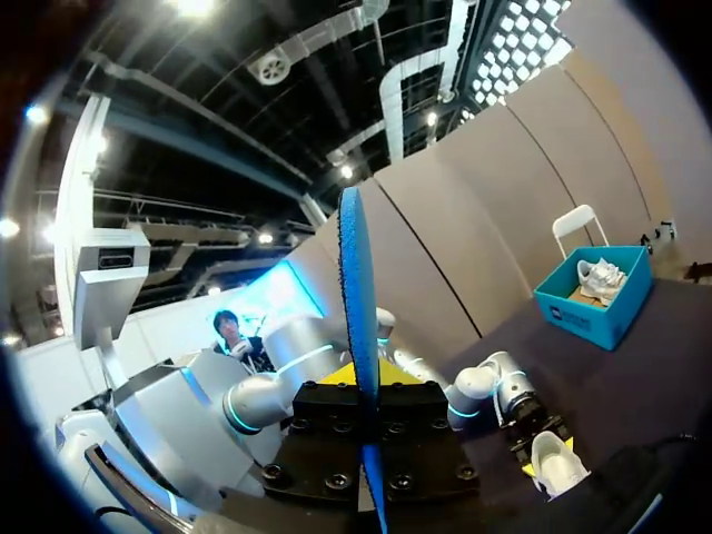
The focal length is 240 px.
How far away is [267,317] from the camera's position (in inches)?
77.24

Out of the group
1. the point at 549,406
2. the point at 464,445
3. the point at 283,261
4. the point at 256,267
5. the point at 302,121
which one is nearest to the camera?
the point at 549,406

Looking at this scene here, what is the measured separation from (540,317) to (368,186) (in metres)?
1.452

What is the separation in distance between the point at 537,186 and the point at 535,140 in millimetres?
414

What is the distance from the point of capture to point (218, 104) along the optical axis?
96.04 inches

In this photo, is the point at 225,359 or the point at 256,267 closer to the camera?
the point at 225,359

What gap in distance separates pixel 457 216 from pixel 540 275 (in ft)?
3.064

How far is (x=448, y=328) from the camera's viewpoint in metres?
1.778

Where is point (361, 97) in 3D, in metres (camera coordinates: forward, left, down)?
(4.120, 0.244, -3.909)

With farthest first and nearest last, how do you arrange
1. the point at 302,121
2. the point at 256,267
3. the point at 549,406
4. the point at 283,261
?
1. the point at 256,267
2. the point at 302,121
3. the point at 283,261
4. the point at 549,406

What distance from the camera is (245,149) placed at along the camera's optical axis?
377.2 centimetres

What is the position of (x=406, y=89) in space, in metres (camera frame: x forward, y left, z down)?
(4.154, -0.801, -4.265)

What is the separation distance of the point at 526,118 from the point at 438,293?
173.1 cm

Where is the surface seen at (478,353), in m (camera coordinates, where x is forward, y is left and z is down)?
(0.868, -0.447, 0.332)

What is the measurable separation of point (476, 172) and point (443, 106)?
468.4 cm

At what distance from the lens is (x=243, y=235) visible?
5.261 meters

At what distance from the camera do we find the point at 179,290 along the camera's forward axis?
4.292m

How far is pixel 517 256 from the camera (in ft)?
5.711

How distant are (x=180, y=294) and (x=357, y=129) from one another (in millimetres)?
5923

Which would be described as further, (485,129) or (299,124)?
(299,124)

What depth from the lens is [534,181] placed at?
1.516 m

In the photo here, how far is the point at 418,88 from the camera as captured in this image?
425.5 centimetres
